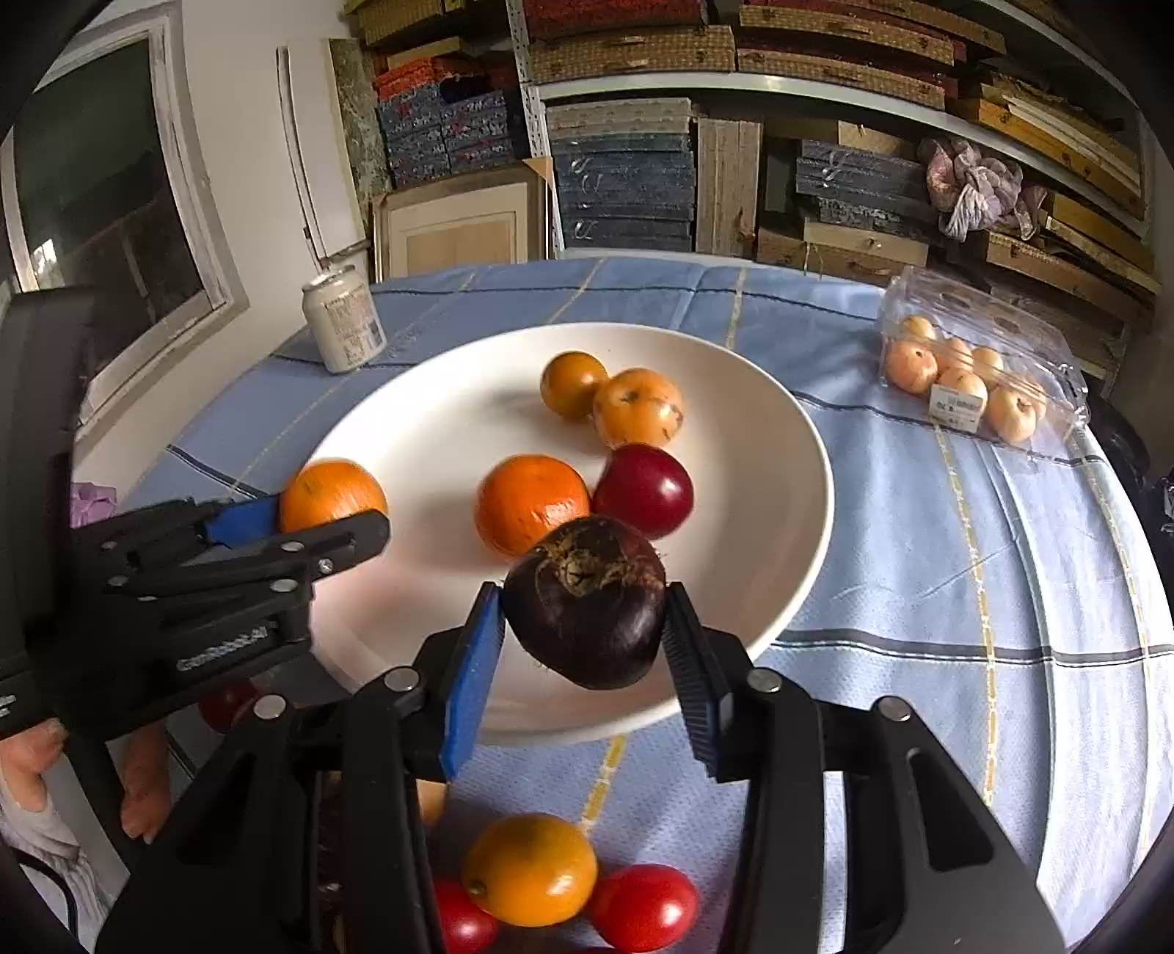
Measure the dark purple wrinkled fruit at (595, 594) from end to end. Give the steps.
Real size ≈ 4.3 cm
Edge pixels: (550, 668), (635, 530)
Size in the image = √((635 - 550)² + (668 - 530)²) = 162 px
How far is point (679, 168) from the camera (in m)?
0.948
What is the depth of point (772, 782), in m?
0.050
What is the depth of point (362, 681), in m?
0.128
